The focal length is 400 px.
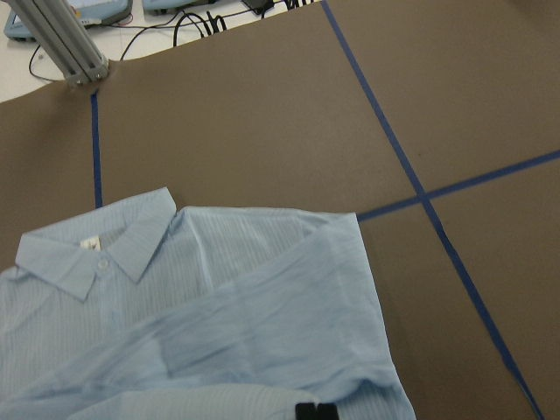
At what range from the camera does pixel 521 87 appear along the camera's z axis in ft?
1.74

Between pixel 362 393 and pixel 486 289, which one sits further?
pixel 486 289

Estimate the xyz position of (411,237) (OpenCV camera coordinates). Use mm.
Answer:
(147, 32, 454)

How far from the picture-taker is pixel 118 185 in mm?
555

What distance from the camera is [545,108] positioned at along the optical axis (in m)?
0.51

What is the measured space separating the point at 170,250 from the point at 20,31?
2.500 feet

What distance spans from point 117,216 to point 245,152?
0.613 ft

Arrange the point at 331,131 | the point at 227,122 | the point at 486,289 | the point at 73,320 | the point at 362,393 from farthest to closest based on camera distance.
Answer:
the point at 227,122 → the point at 331,131 → the point at 73,320 → the point at 486,289 → the point at 362,393

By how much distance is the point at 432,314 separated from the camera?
41.1 cm

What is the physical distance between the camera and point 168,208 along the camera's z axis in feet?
1.70

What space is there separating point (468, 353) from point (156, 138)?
0.48 meters

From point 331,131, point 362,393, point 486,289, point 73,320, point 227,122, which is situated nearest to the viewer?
point 362,393

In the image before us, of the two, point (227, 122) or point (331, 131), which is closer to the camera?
point (331, 131)

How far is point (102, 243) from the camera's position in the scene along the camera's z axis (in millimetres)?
509

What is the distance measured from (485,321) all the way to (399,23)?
45.5cm

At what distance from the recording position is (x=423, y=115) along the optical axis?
53.2 centimetres

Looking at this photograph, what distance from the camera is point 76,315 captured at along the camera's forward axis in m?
0.46

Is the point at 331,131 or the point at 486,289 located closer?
the point at 486,289

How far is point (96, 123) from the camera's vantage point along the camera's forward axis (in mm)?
618

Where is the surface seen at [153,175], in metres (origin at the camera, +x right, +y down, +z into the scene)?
(-0.175, -0.046, 0.554)

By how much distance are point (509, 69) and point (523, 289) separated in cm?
31.0

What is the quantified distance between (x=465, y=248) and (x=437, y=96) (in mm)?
220

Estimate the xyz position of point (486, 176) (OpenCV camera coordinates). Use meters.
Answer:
(0.242, -0.038, 0.476)
